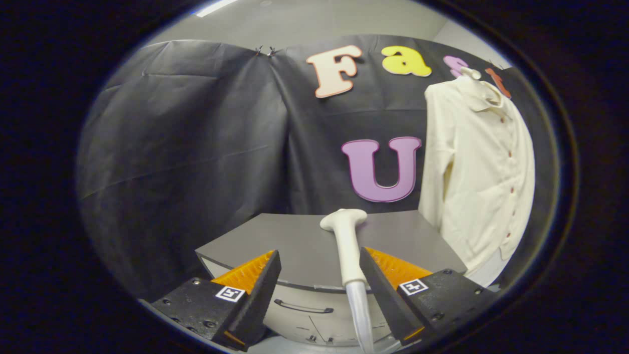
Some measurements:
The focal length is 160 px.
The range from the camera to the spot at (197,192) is 43.3 centimetres.
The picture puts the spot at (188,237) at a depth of 38.0 centimetres.
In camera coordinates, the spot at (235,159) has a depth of 52.9 centimetres.
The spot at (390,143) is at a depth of 58.4 centimetres.
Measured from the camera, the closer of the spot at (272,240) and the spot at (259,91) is the spot at (272,240).
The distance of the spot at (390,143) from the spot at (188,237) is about 82.6 centimetres.
